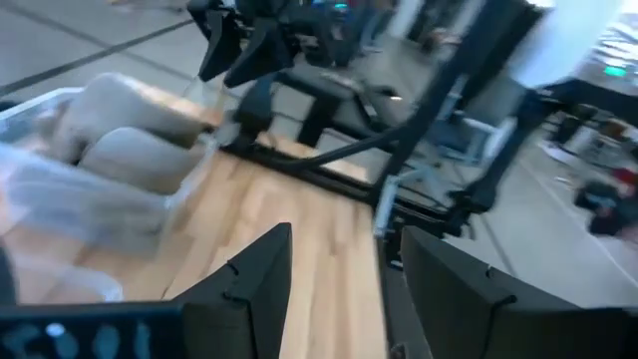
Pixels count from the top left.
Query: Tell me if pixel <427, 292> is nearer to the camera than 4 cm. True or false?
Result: false
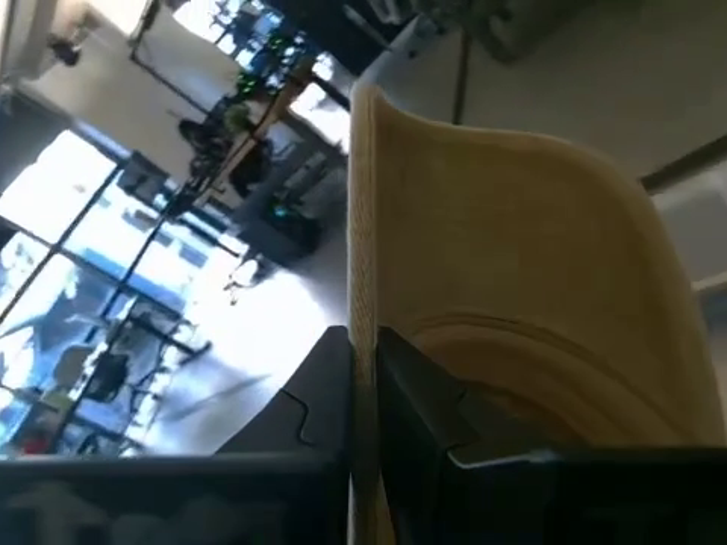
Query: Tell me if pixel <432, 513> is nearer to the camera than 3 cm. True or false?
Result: false
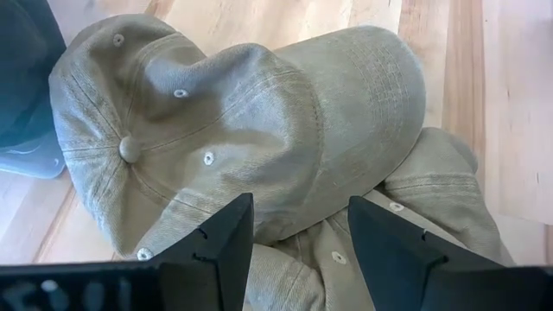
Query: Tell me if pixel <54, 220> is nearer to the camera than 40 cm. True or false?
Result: true
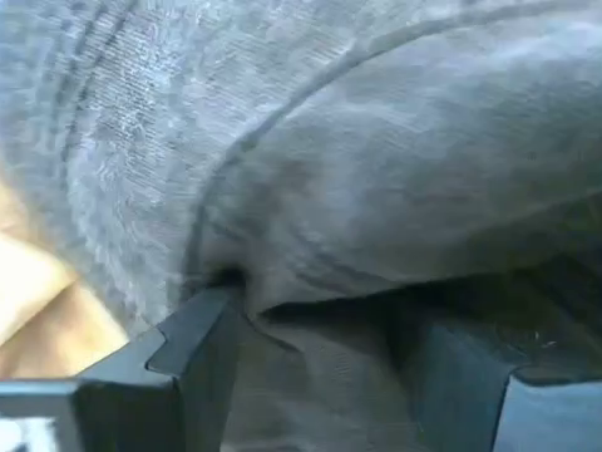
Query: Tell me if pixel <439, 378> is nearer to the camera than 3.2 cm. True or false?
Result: false
